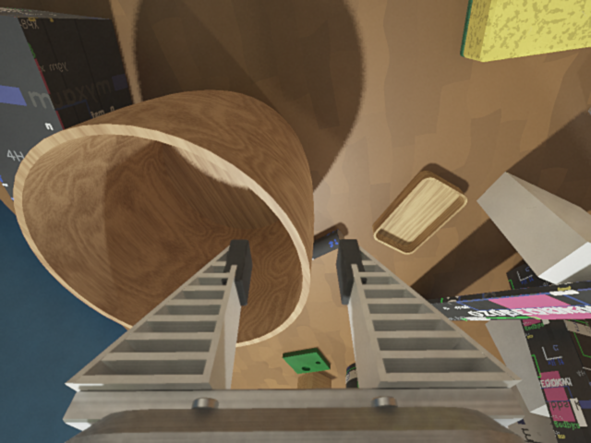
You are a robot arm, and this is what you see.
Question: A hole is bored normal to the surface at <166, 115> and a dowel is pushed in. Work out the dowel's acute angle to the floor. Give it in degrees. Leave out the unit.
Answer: 1

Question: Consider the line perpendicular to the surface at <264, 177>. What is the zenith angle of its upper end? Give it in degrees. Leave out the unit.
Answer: 90

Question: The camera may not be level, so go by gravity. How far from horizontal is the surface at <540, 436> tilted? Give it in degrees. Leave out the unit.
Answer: 90

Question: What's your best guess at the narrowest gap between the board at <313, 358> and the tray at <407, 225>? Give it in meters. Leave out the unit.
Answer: 0.232

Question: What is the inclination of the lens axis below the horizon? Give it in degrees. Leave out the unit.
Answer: 54

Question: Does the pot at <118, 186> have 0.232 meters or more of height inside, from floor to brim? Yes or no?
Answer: No

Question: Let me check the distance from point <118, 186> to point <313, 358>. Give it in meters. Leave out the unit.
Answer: 0.366

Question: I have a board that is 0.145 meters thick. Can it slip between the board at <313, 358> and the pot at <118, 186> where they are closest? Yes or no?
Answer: Yes

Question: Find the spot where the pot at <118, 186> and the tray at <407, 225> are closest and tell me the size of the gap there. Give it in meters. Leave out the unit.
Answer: 0.074

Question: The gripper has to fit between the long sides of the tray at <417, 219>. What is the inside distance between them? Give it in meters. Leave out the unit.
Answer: 0.045

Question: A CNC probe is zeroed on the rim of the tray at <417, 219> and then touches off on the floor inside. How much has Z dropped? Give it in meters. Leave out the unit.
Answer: 0.012

